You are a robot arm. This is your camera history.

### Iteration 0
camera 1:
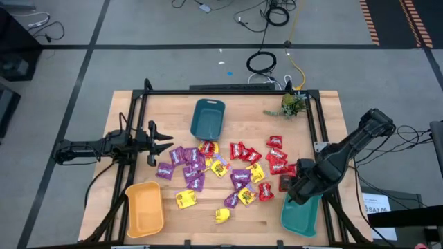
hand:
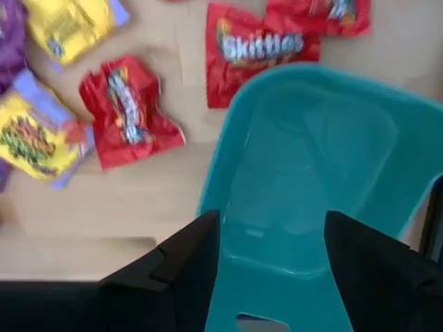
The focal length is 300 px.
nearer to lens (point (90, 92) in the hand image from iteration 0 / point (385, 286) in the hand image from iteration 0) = Point (385, 286) in the hand image from iteration 0.

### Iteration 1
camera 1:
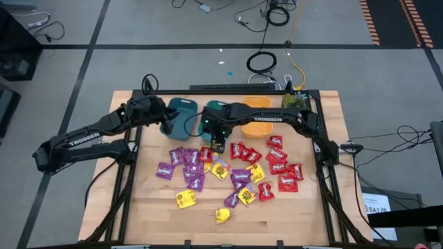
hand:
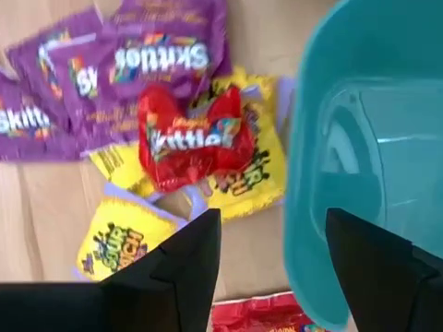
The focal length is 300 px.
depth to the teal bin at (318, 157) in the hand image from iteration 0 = 23.7 centimeters.

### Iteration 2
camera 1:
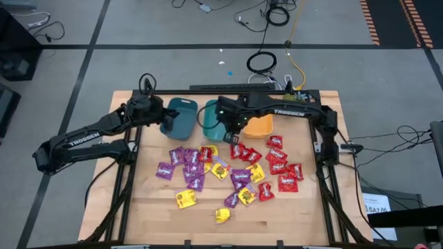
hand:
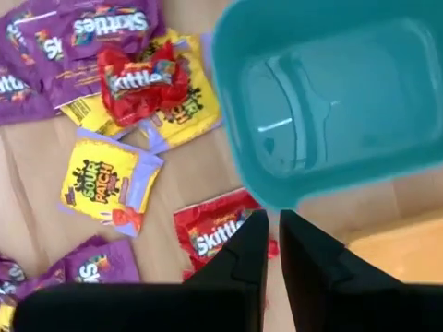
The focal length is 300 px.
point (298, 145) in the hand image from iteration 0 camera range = 23.5 centimeters.
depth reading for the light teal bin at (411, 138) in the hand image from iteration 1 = 17.8 centimeters.
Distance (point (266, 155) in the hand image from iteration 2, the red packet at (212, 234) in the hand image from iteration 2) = 8.4 centimeters.
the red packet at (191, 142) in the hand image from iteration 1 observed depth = 16.5 centimeters.
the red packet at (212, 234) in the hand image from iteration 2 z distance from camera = 25.6 centimeters.
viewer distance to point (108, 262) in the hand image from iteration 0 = 31.3 centimeters.
